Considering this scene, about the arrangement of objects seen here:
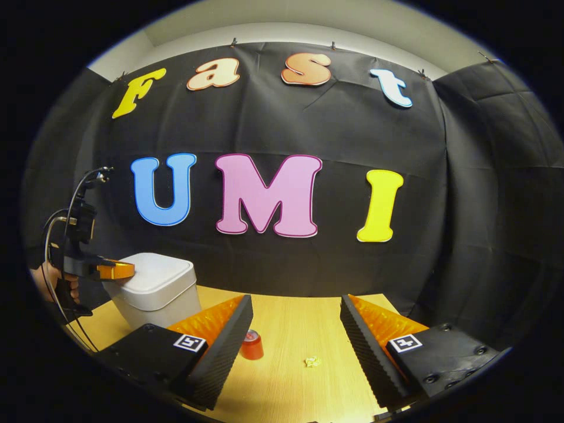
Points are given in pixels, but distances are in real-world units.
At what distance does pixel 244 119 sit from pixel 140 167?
44.7cm

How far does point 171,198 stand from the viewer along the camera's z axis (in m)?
0.623

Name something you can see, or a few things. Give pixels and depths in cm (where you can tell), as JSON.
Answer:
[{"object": "small yellowish crumpled paper", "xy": [313, 361]}, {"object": "red pop can", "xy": [252, 346], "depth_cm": 31.4}, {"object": "bin", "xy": [157, 291], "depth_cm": 26.6}, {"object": "light wooden table", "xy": [295, 382]}]

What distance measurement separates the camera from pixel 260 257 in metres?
0.668

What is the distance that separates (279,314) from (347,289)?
307 mm

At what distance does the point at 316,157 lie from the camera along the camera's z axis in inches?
23.16

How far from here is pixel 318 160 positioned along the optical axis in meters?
0.587

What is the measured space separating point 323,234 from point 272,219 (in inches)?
7.38

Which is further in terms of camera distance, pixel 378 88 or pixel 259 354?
pixel 378 88

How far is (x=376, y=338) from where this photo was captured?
0.222 feet

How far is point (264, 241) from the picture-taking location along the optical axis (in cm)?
65.3

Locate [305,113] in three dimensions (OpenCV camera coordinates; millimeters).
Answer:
(78, -385, 564)

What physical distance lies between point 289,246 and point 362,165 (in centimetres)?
41.5

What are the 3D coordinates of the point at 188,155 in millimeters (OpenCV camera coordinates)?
(-338, -229, 585)

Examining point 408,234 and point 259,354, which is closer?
point 259,354

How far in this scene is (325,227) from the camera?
2.094 feet

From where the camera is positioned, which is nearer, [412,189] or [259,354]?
[259,354]

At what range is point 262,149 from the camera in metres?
0.586
